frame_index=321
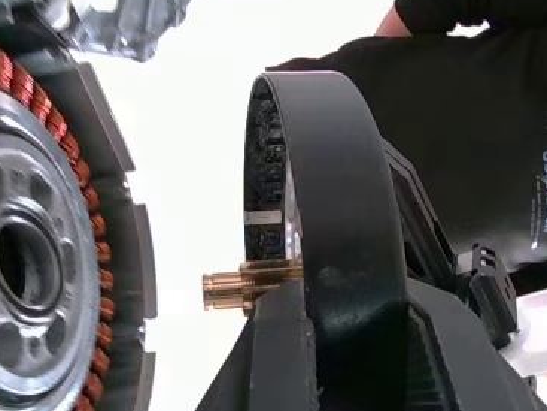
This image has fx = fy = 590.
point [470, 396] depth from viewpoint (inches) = 2.5
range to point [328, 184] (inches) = 3.6
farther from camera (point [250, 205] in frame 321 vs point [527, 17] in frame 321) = point [527, 17] in frame 321
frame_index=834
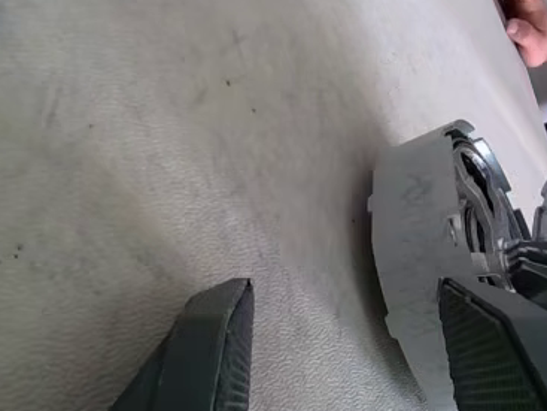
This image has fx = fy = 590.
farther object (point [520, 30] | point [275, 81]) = point [520, 30]
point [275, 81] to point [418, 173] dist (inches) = 1.9
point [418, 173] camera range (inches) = 6.6
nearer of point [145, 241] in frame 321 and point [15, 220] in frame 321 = point [15, 220] in frame 321
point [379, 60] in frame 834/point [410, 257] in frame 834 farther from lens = point [379, 60] in frame 834
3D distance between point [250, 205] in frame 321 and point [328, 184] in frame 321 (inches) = 3.5
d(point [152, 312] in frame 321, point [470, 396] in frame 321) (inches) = 4.3
